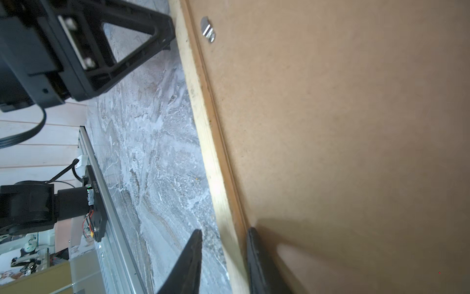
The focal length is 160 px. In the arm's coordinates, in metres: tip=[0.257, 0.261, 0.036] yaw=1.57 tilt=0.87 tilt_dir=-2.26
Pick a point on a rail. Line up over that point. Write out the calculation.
Rail: at (203, 122)
Going straight down, the gripper lands at: (236, 229)
Error right in the image ≈ -0.029 m
Error up in the image ≈ 0.068 m
Image right, in the arm's axes = (cos(yaw), sin(yaw)) = (cos(1.57), sin(1.57)) = (0.001, 1.000)
Image up, in the arm's axes = (-sin(yaw), cos(yaw)) = (-1.000, 0.001)
Move = error right · image right + error up · image up = -0.029 · (0.001, 1.000) + 0.068 · (-1.000, 0.001) = (-0.068, -0.029) m
New position = tip + move = (0.257, 0.261) + (-0.068, -0.029) = (0.189, 0.232) m
Length of the move = √((-0.068)² + (-0.029)²) = 0.074 m
Already lined up (within 0.02 m)? 0.074 ≥ 0.02, so no
